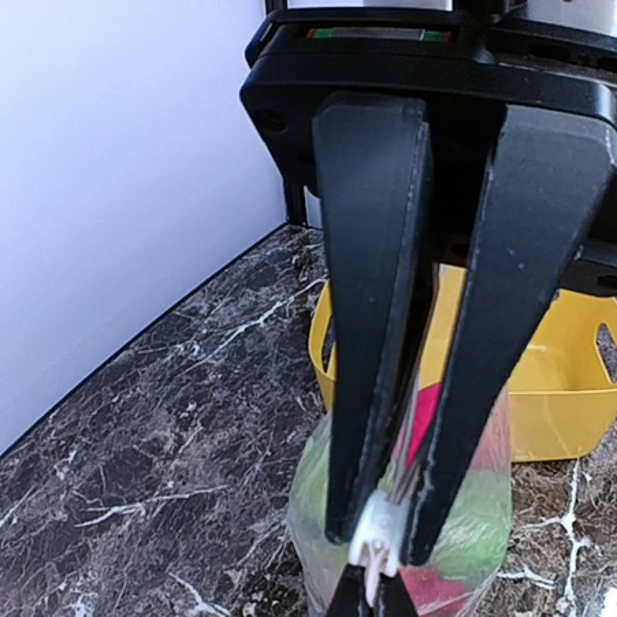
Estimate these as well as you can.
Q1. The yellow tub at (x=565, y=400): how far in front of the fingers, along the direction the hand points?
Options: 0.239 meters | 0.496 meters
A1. 0.239 meters

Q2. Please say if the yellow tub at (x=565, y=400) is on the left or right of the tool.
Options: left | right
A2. right

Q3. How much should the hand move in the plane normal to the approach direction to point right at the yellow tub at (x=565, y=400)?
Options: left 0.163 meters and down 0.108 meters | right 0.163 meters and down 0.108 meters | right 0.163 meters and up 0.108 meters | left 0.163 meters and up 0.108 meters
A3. right 0.163 meters and down 0.108 meters

